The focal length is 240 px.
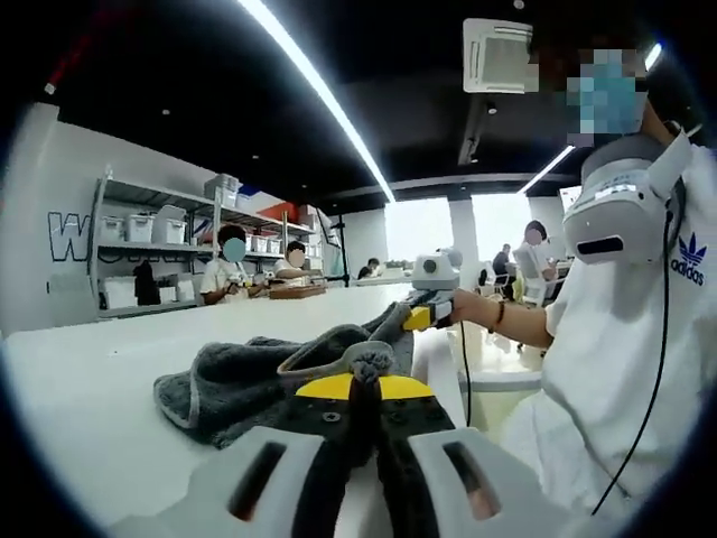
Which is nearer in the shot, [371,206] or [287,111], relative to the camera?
[287,111]

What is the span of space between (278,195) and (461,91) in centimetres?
394.6

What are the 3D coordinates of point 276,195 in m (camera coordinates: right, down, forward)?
(-1.815, -1.549, 4.575)

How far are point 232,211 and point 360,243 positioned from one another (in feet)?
13.570

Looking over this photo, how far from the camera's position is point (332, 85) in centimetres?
202.9

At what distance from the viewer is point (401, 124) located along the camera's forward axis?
9.614 feet

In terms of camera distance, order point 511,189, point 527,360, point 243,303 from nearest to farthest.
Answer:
point 243,303 < point 527,360 < point 511,189

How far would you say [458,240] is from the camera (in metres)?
5.757

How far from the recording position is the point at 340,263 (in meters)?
2.359

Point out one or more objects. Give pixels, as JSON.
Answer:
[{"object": "white table", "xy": [90, 416]}, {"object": "white T-shirt", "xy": [626, 369]}, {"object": "grey towel", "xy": [241, 381]}]

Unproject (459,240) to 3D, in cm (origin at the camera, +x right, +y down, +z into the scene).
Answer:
(251.3, -75.3, 575.1)

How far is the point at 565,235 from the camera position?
15.128 feet

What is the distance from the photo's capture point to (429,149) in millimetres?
3668

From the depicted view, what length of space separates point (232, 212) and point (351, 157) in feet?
7.121

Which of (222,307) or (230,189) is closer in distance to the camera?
(222,307)

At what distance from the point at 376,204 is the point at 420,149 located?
2.650m

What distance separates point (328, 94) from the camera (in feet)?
5.753

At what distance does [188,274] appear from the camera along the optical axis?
2.221 m
